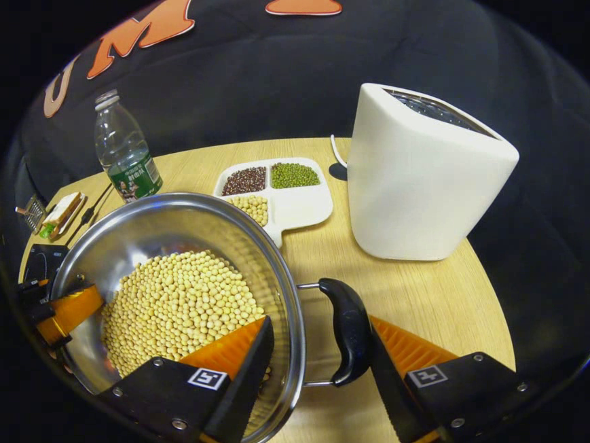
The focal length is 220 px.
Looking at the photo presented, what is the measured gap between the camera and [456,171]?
12.0cm

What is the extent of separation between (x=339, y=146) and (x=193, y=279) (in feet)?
1.28

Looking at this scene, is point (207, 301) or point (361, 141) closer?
point (207, 301)

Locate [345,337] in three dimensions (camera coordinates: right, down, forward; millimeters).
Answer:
(27, 74, 104)

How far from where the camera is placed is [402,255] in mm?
196

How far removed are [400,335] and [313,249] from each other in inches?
5.81

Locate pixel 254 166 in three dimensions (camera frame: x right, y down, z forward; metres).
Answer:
(-0.068, -0.105, 0.351)

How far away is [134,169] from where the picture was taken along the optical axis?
0.19 m

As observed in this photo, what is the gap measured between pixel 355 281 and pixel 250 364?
0.14 m

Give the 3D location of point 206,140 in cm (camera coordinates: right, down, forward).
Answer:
(-23.9, -24.3, 50.7)

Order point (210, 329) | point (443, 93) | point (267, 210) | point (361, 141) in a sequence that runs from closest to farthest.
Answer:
1. point (210, 329)
2. point (361, 141)
3. point (267, 210)
4. point (443, 93)

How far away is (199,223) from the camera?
0.618 ft

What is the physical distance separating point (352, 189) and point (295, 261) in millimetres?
120

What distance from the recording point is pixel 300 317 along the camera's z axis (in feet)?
0.34

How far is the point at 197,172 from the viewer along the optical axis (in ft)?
1.26

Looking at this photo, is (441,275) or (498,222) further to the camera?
(498,222)

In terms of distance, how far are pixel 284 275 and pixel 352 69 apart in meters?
0.52

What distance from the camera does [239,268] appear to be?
7.36 inches

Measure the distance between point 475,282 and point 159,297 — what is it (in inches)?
13.56

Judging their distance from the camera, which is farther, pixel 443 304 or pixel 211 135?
pixel 211 135

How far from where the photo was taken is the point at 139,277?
192 mm

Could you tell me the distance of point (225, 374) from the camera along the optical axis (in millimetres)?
64

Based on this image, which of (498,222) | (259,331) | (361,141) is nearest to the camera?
(259,331)
